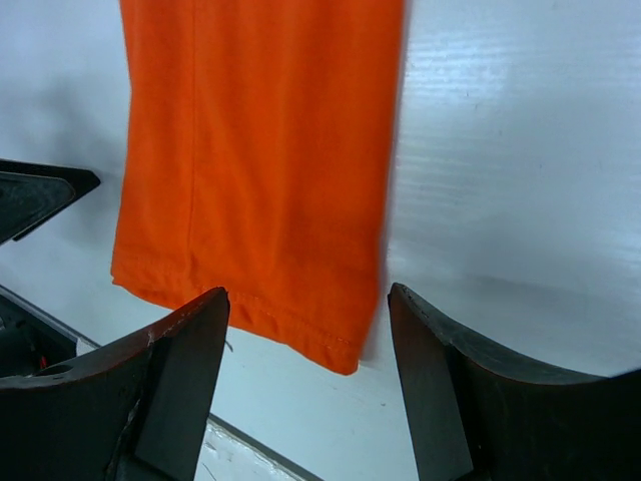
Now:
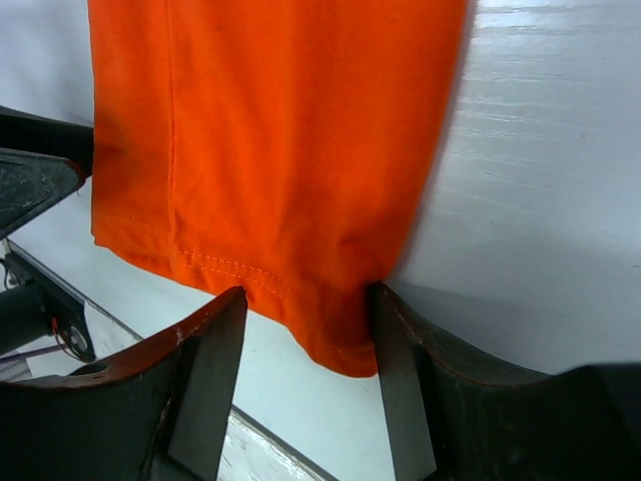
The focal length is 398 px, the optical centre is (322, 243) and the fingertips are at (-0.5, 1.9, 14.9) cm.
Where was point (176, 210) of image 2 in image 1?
[192, 254]
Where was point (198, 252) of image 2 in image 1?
[208, 286]
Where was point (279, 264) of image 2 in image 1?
[273, 291]
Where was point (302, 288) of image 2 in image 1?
[294, 306]
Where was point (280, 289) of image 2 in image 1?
[274, 310]
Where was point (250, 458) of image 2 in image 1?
[235, 468]
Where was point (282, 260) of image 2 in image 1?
[276, 287]
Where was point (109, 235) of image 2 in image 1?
[127, 275]
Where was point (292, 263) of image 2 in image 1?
[285, 288]
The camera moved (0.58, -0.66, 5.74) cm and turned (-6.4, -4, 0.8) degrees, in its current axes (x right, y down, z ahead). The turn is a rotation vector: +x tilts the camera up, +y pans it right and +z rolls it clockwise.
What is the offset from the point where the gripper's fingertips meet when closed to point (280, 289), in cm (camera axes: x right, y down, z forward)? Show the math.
In image 1: (274, 310)
Lens distortion: small
Without the rotation = (274, 310) rotated by (6.4, 4, -0.8) degrees = (303, 265)
Shift in y = 265 − 289 = -24 px
Pixels from centre = 265 − 243 = 22 px
Depth = (focal length × move down − pixels from centre × move ahead) / shift = (398 × (-0.66) − 22 × 5.74) / (-24) = (-262.68 − 126.28) / (-24) = -388.96 / (-24) = 16.2 cm
Right of the camera = (x − centre x) × depth / focal length = (280 − 322) × 16.2 / 398 = -1.7 cm
Down from the camera = (y − centre y) × depth / focal length = (289 − 243) × 16.2 / 398 = 1.9 cm
Offset = (right, down, depth) − fingertips = (-1.7, 1.9, 16.2) − (-0.5, 1.9, 14.9) = (-1.2, 0.0, 1.3) cm
Between the fingers? maybe
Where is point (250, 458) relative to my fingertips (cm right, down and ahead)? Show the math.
In image 1: (235, 468)
Lens distortion: small
Without the rotation = (235, 468) rotated by (6.4, 4, -0.8) degrees = (270, 411)
Shift in y = 411 − 458 = -47 px
Pixels from centre = 411 − 243 = 168 px
Depth = (focal length × move down − pixels from centre × move ahead) / shift = (398 × (-0.66) − 168 × 5.74) / (-47) = (-262.68 − 964.32) / (-47) = -1227 / (-47) = 26.1 cm
Right of the camera ≈ -4.8 cm
Down from the camera ≈ 14.2 cm
Offset = (right, down, depth) − fingertips = (-4.8, 14.2, 26.1) − (-0.5, 1.9, 14.9) = (-4.3, 12.3, 11.2) cm
Between the fingers? no
